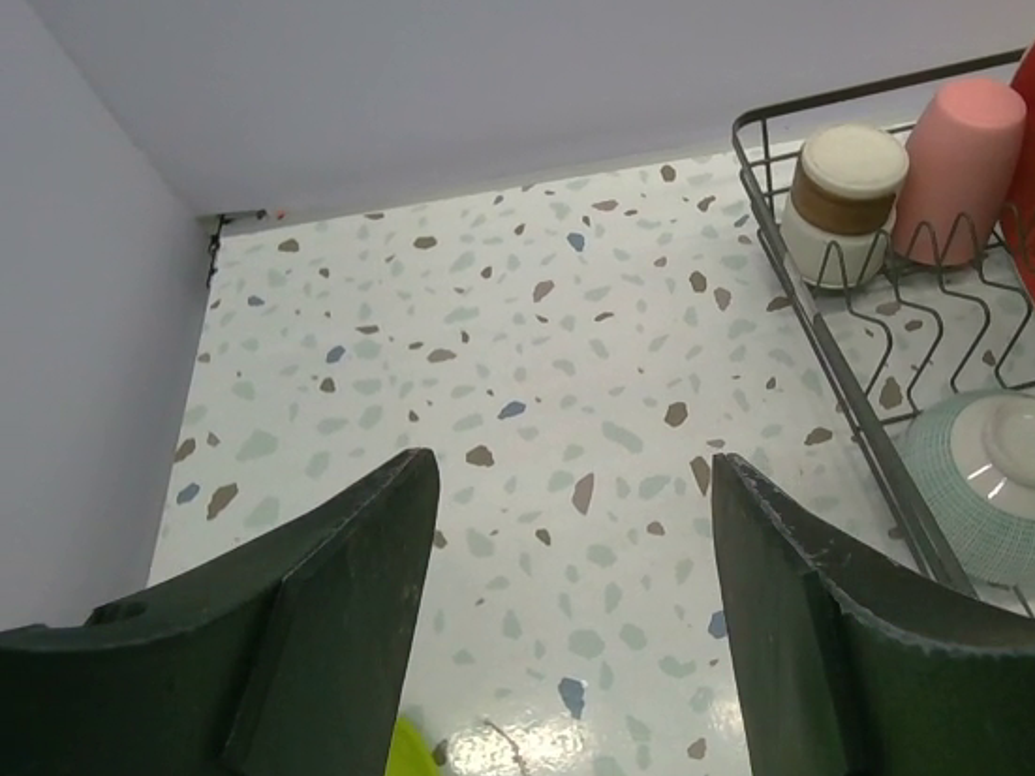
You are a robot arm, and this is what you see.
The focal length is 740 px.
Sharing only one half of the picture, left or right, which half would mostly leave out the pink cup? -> left
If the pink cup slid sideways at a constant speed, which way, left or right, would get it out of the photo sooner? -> right
